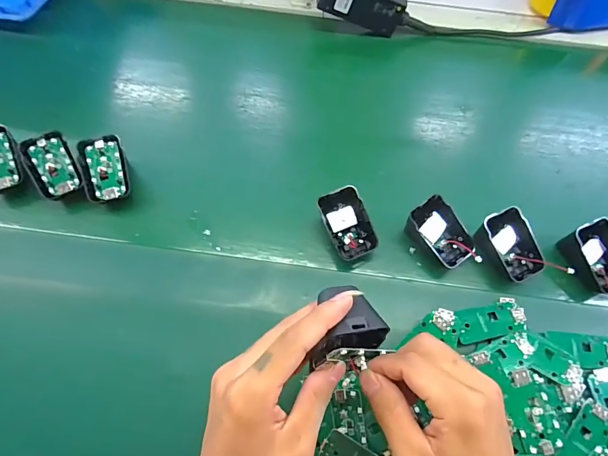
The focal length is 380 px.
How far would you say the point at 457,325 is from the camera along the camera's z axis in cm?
33.1

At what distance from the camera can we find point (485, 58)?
2.028 ft

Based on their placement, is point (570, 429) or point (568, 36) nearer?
point (570, 429)

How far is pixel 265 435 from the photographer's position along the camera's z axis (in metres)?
0.206

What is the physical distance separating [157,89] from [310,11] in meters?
0.254

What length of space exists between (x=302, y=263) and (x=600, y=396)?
11.36 inches

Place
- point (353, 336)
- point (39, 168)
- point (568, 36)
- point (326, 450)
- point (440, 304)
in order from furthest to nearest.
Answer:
point (568, 36) → point (39, 168) → point (440, 304) → point (326, 450) → point (353, 336)

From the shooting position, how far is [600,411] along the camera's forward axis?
292mm

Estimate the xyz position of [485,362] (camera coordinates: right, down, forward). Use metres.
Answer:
(0.156, 0.115, 0.308)

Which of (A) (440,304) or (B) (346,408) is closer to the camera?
(B) (346,408)

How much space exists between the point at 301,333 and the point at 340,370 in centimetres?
5.7

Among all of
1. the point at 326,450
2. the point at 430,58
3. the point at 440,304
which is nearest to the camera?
the point at 326,450

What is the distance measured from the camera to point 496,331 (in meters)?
0.326

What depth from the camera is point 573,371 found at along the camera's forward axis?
30.1 cm

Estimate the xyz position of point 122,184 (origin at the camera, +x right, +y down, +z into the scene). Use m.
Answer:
(-0.189, -0.045, 0.413)

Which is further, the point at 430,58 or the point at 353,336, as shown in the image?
the point at 430,58

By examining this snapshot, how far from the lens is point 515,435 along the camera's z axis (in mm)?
290

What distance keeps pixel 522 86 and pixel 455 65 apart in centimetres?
12.1

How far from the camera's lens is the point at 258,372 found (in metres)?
0.206

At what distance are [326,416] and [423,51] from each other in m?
0.610

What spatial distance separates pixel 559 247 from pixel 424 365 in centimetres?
25.7

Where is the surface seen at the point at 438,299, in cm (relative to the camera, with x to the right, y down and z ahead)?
(13.0, 6.8, 35.0)

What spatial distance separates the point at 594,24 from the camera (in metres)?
0.540
